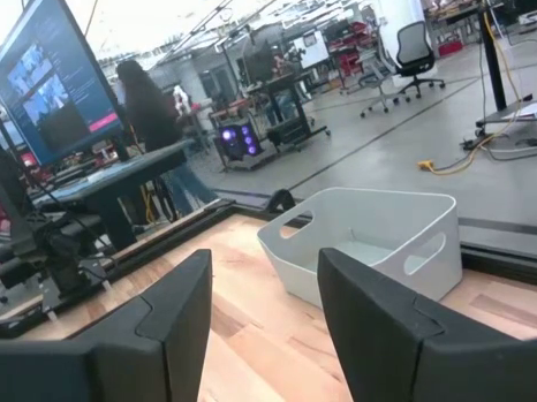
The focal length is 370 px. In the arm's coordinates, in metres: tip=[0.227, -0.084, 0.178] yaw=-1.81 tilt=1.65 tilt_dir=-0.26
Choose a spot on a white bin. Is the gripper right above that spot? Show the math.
White bin: pixel (393, 228)
Where the gripper would land: below the picture
Gap right in the picture ≈ 0.135 m
Gap up in the picture ≈ 0.313 m
Picture right, in the arm's axes = (cos(yaw), sin(yaw)) = (cos(-1.81), sin(-1.81)) = (-0.237, -0.972)
Picture up, in the arm's axes = (-sin(yaw), cos(yaw)) = (0.972, -0.237)
Move = gap right × picture right + gap up × picture up = 0.135 × (-0.237, -0.972) + 0.313 × (0.972, -0.237) = (0.272, -0.205) m
Target = tip + move = (0.227, -0.084) + (0.272, -0.205) = (0.499, -0.289) m
Length of the move = √(0.272² + (-0.205)²) = 0.341 m
Lined up (within 0.02 m)? 0.341 ≥ 0.02, so no
